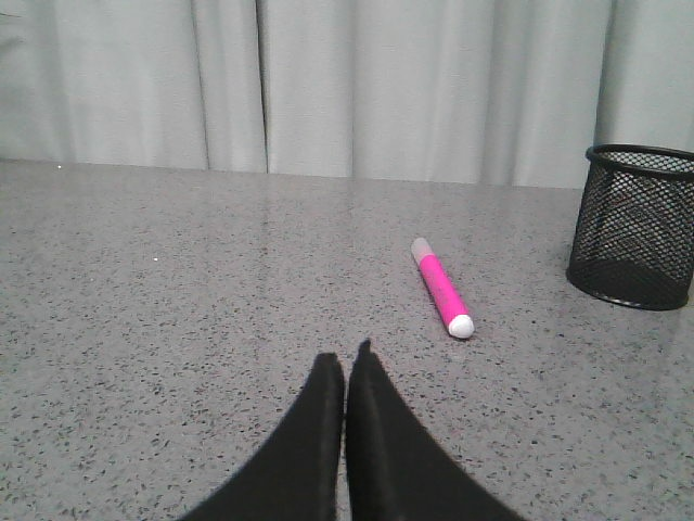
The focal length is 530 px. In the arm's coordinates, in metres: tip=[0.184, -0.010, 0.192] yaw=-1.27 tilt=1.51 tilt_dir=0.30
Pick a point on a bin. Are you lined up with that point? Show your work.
Bin: at (634, 227)
Going straight down, the gripper lands: below the image
Gap right in the image ≈ 0.195 m
Gap up in the image ≈ 0.232 m
Image right, in the arm's axes = (cos(yaw), sin(yaw)) = (cos(-1.27), sin(-1.27)) = (0.296, -0.955)
Image up, in the arm's axes = (-sin(yaw), cos(yaw)) = (0.955, 0.296)
Move = gap right × image right + gap up × image up = 0.195 × (0.296, -0.955) + 0.232 × (0.955, 0.296) = (0.279, -0.118) m
Target = tip + move = (0.184, -0.010) + (0.279, -0.118) = (0.463, -0.128) m
Length of the move = √(0.279² + (-0.118)²) = 0.303 m
Lined up (within 0.02 m)? 0.303 ≥ 0.02, so no
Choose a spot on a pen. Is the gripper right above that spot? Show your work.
Pen: at (442, 287)
Going straight down, the gripper lands: below the image
Gap right in the image ≈ 0.071 m
Gap up in the image ≈ 0.213 m
Image right, in the arm's axes = (cos(yaw), sin(yaw)) = (cos(-1.27), sin(-1.27)) = (0.296, -0.955)
Image up, in the arm's axes = (-sin(yaw), cos(yaw)) = (0.955, 0.296)
Move = gap right × image right + gap up × image up = 0.071 × (0.296, -0.955) + 0.213 × (0.955, 0.296) = (0.224, -0.005) m
Target = tip + move = (0.184, -0.010) + (0.224, -0.005) = (0.408, -0.015) m
Length of the move = √(0.224² + (-0.005)²) = 0.224 m
Lined up (within 0.02 m)? 0.224 ≥ 0.02, so no
